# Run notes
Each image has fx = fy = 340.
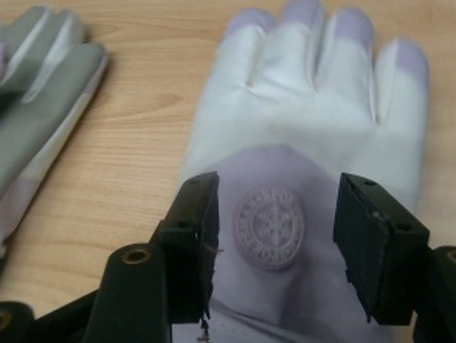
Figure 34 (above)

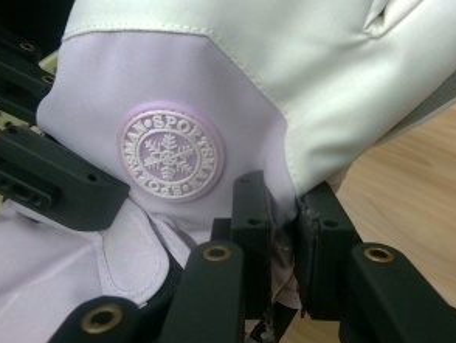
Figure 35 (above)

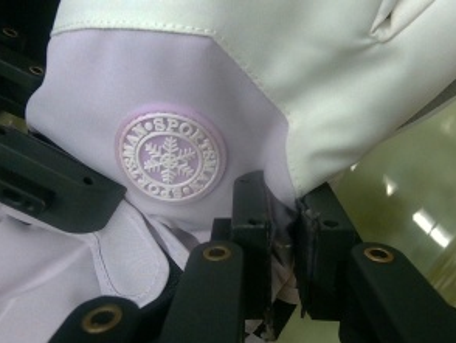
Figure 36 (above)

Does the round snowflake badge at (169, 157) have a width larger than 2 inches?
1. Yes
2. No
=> 2.
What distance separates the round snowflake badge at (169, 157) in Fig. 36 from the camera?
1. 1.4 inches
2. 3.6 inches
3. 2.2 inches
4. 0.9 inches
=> 2.
